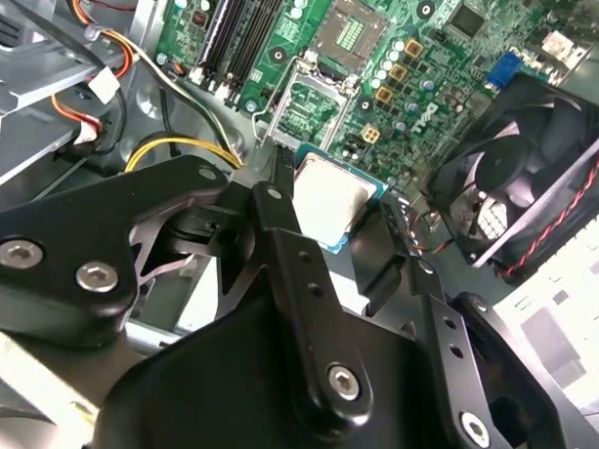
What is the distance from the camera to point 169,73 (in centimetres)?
28.3

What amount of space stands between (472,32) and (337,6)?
0.316ft

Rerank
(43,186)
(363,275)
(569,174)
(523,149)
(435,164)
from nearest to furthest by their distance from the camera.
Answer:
(363,275) → (569,174) → (523,149) → (43,186) → (435,164)

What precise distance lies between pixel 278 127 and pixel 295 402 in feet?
0.858

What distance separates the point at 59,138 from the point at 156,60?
91 millimetres

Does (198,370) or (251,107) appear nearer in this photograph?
(198,370)

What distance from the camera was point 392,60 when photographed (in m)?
0.273

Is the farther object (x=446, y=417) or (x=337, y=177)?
(x=337, y=177)

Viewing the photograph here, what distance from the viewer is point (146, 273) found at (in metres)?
0.096

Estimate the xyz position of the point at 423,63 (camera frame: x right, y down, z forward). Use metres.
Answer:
(0.090, -0.117, 0.279)

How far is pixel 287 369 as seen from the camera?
6.8cm

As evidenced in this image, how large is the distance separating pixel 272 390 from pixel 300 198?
0.095 metres

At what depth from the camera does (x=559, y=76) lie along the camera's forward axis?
0.250m

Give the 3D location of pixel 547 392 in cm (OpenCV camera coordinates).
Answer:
(5.9, 4.0, 9.2)

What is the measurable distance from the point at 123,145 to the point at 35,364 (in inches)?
11.85

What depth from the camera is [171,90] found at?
0.289m

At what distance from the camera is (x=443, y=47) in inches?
10.73

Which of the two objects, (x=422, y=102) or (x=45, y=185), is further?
(x=422, y=102)

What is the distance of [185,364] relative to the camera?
0.063 meters

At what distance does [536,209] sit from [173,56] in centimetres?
25.4

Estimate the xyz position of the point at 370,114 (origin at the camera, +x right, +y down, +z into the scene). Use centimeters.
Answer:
(5.5, -8.6, 30.0)

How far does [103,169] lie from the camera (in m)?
0.330

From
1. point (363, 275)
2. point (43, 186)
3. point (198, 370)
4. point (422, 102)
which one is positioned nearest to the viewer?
point (198, 370)
